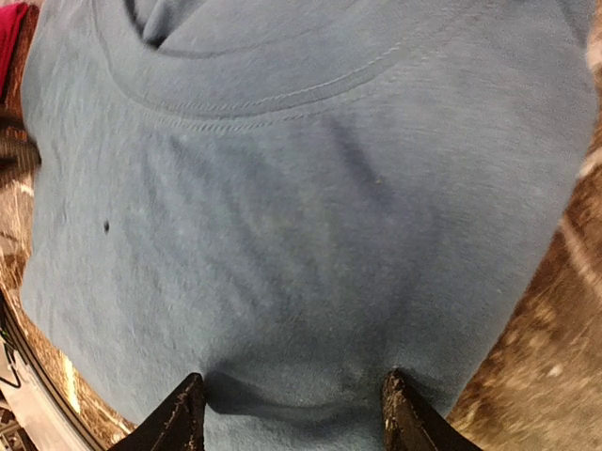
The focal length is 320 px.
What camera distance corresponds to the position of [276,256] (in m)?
0.096

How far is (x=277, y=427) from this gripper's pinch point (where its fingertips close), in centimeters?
2.2

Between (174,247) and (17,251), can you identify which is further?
(17,251)

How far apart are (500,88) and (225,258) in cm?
9.5

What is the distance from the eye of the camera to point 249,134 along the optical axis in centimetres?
9.5

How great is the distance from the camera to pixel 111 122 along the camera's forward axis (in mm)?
125

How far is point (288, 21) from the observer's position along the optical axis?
0.085 meters

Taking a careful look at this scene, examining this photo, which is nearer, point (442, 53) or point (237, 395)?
point (442, 53)

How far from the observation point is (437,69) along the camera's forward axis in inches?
2.81

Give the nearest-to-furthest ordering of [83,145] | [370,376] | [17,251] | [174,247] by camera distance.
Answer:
[370,376] < [174,247] < [83,145] < [17,251]

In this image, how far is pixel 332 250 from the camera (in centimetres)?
8.9

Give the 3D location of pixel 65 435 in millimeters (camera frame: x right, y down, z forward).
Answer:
(-292, 269, 280)

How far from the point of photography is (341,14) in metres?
0.078

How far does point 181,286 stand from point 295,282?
4.5 centimetres

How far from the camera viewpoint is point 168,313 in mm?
114

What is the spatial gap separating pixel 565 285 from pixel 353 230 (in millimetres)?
68

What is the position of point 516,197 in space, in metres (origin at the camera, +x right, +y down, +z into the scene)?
(0.059, -0.008, 0.071)

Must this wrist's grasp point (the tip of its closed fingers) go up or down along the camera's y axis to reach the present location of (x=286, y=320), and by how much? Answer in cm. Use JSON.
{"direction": "up", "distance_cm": 2.3}

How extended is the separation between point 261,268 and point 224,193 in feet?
0.086

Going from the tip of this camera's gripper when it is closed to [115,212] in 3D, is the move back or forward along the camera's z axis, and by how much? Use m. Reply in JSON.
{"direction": "forward", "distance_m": 0.033}

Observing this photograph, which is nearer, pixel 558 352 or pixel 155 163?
pixel 558 352

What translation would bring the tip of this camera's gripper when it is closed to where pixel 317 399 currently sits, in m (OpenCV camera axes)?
(0.008, 0.005, 0.002)

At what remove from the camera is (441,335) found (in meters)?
0.082

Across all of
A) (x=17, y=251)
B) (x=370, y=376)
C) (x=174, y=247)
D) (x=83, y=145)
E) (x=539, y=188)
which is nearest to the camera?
(x=539, y=188)

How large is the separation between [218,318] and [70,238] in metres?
0.105

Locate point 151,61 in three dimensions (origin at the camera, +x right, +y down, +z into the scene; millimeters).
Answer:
(-57, -67, 110)

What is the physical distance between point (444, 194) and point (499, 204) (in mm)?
16
